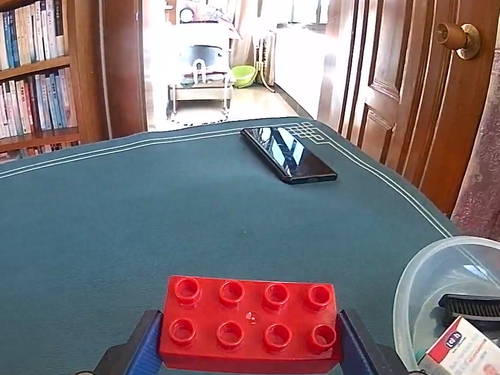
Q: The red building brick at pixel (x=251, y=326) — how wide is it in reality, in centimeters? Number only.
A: 3.3
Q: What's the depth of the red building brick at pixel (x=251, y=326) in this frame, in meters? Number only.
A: 0.106
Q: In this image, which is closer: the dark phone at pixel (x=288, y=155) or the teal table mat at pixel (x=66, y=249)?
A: teal table mat
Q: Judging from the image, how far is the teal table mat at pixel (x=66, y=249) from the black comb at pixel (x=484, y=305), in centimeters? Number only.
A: 37.8
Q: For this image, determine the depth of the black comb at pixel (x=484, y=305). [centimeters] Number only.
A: 22.3
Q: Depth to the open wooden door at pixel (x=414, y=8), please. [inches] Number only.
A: 22.4
